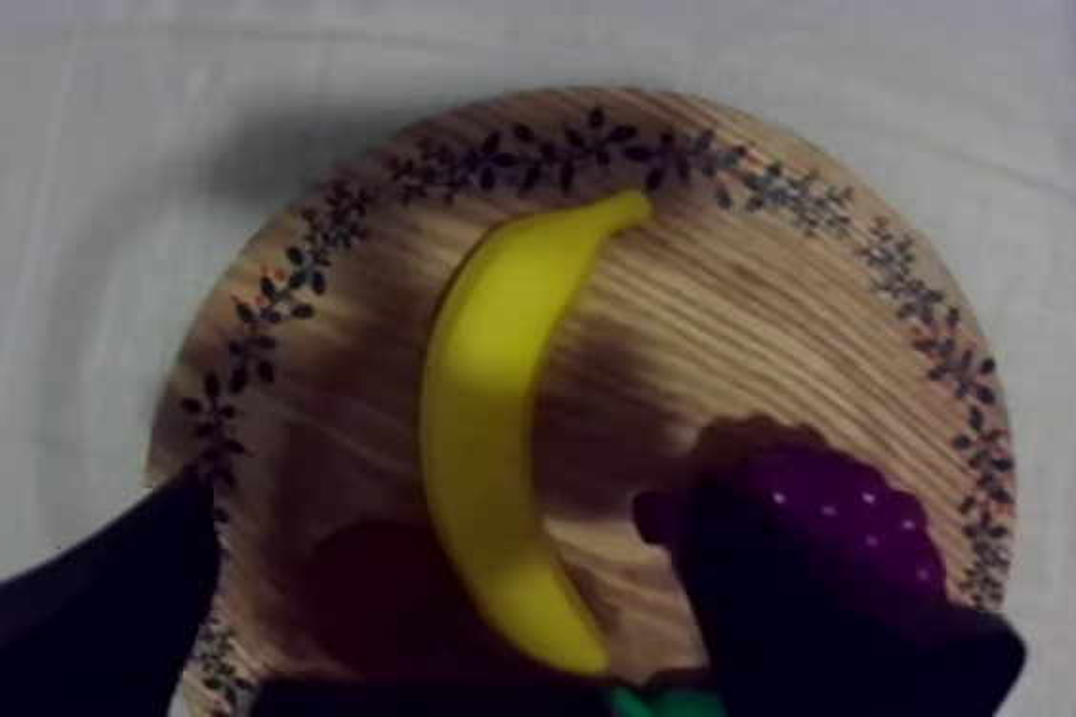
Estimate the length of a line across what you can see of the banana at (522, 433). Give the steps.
Physical span: about 12.5 cm
Edge pixels: (504, 639), (543, 214)
Span in pixels = sqrt((543 - 504)^2 + (639 - 214)^2) = 427 px
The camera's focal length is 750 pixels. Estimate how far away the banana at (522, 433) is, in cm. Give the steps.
Depth = focal length * physical span / span in pixels = 750 * 12.5 / 427 = 22.0 cm
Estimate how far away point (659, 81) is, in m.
0.229
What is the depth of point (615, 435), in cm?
23.2
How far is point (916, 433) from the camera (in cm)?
21.8
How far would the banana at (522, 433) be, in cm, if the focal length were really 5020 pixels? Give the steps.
Depth = focal length * physical span / span in pixels = 5020 * 12.5 / 427 = 147.0 cm
